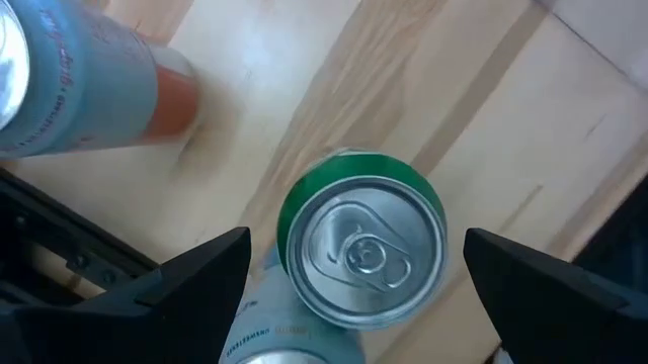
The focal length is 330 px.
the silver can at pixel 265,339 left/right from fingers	3.2 cm left
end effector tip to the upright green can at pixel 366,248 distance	0.4 cm
